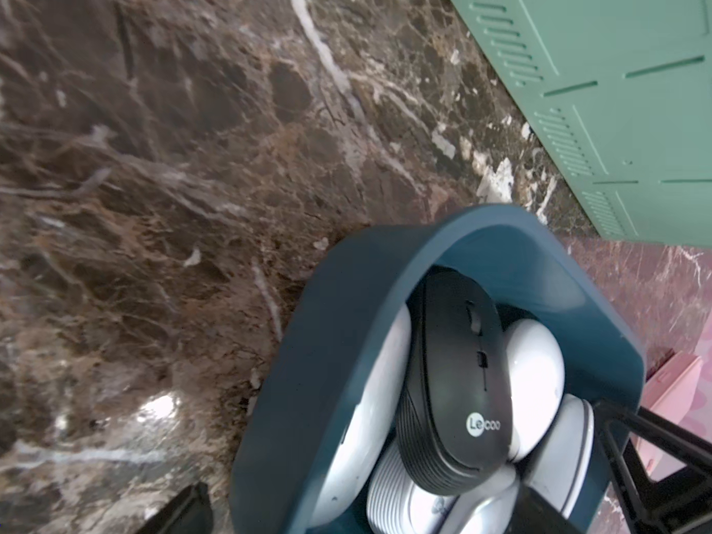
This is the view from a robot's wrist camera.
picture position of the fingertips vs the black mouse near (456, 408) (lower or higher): lower
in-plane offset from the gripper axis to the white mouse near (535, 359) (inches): 3.8 to the right; 0.8 down
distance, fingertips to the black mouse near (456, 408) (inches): 2.5
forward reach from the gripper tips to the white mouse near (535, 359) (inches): 3.7
